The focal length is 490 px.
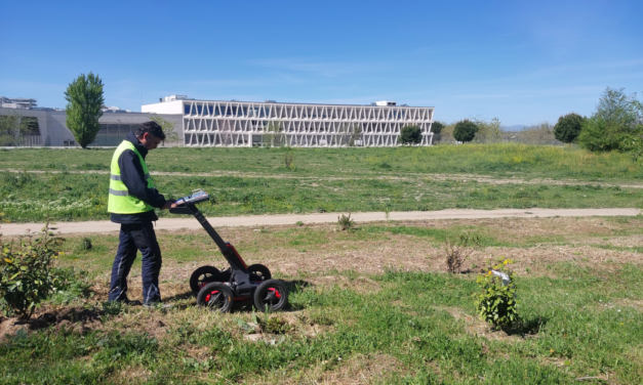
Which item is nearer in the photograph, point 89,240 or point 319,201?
point 89,240

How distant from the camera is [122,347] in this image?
14.0 ft

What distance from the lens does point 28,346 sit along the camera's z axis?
4.26 m

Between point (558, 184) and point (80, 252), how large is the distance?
25.6 metres

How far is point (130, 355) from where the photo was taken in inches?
166

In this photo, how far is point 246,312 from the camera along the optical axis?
5551 mm

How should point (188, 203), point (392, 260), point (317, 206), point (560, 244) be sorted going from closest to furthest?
point (188, 203) < point (392, 260) < point (560, 244) < point (317, 206)

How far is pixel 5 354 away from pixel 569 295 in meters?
6.89

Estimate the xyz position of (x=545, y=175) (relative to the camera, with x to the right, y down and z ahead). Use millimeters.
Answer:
(15279, -1156, 33344)

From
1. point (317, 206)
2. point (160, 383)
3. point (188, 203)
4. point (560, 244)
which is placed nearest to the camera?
point (160, 383)

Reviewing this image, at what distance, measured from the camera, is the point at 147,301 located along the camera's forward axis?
5500mm

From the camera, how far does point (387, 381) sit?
4.08 meters

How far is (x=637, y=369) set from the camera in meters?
4.43

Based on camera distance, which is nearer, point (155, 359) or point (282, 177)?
point (155, 359)

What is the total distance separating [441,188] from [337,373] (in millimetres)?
21213

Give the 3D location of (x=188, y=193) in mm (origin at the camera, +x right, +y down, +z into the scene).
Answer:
(-5158, 20, 18875)

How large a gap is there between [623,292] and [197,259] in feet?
23.5

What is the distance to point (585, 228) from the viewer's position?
14.3 metres

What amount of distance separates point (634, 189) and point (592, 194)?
12.1ft

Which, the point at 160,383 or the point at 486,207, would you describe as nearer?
the point at 160,383

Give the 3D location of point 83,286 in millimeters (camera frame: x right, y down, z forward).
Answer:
(-2857, 1127, 5859)

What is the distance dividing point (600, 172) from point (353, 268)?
109ft

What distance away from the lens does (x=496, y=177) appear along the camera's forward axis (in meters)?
31.6
